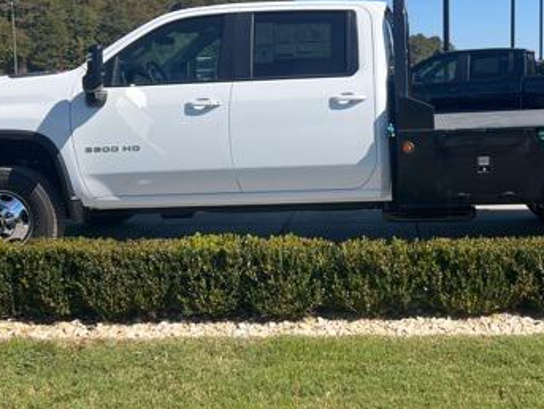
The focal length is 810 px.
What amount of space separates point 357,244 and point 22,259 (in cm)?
214

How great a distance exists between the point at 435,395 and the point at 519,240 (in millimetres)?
1643

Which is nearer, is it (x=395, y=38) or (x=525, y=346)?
(x=525, y=346)

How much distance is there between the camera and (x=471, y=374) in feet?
13.6

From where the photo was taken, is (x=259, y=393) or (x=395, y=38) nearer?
(x=259, y=393)

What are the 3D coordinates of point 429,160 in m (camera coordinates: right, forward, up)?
(1.16, 5.92, 0.32)

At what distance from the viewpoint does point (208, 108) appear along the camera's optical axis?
6.14 m

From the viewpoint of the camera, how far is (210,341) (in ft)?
16.2

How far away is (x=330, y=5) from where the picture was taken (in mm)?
6207

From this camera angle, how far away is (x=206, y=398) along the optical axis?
4063mm

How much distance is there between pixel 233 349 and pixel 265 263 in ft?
2.13

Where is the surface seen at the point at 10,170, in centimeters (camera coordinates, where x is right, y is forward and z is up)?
(-201, 653, 27)

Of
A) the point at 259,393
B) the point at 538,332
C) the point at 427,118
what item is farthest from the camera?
the point at 427,118

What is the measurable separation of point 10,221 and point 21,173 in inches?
15.3

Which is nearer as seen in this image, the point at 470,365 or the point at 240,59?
the point at 470,365

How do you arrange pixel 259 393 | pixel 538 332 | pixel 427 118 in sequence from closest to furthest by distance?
pixel 259 393 < pixel 538 332 < pixel 427 118

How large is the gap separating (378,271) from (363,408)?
4.60 feet

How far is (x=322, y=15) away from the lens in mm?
6187

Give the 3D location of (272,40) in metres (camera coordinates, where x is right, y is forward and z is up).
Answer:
(0.00, 6.20, 1.26)

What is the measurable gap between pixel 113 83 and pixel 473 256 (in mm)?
3050

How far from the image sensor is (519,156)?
5915 mm

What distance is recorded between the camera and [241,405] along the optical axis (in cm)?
396

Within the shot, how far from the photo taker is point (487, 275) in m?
5.01
